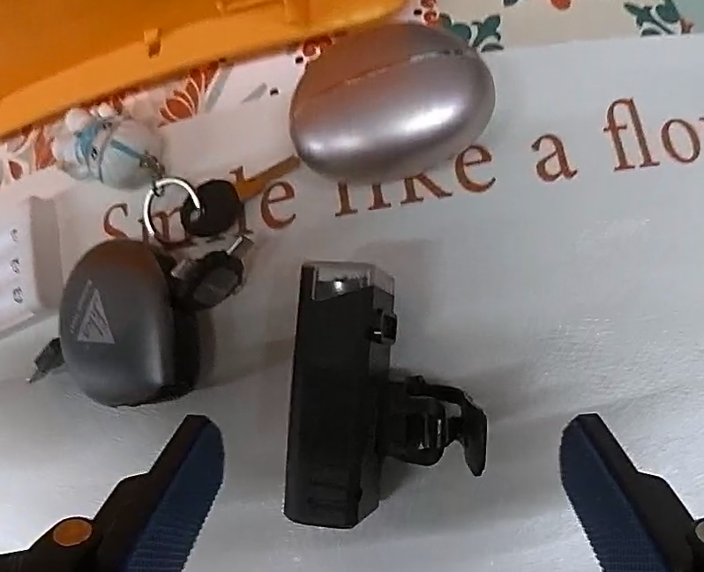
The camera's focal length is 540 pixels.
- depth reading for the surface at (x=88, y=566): 7 centimeters.
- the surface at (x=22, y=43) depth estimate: 17 centimeters.
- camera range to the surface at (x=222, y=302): 18 centimeters.
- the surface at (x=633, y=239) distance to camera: 15 centimeters.
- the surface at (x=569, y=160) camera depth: 16 centimeters.
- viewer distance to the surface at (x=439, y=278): 16 centimeters.
